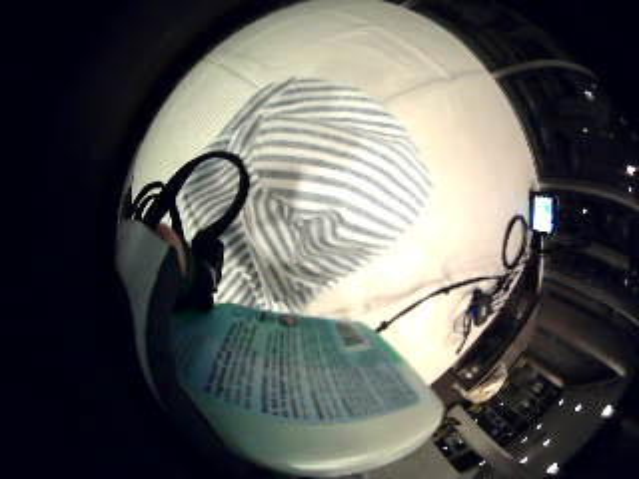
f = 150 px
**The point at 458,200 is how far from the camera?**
about 22.0 cm

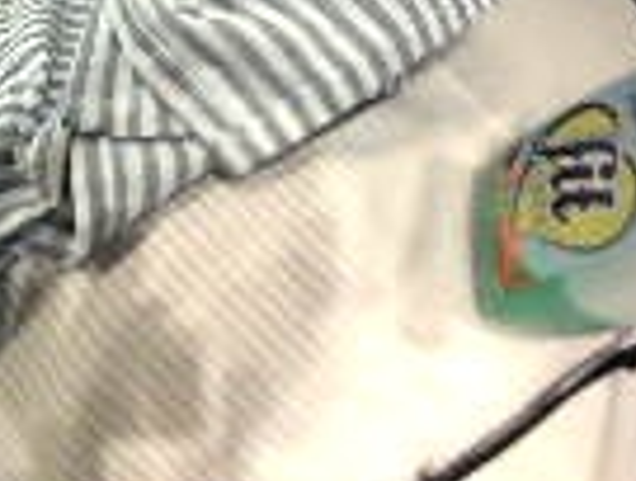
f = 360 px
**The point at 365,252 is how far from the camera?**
about 14.9 cm

